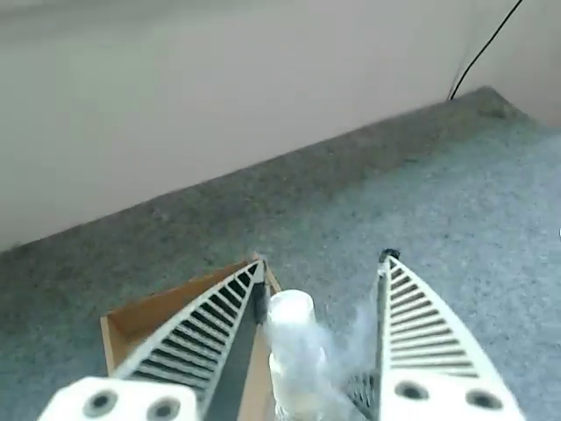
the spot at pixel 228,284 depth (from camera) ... 122 millimetres
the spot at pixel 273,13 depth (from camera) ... 421 millimetres
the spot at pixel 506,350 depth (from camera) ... 364 millimetres
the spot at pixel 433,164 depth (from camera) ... 543 millimetres
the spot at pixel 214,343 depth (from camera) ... 97 millimetres
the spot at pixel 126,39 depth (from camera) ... 368 millimetres
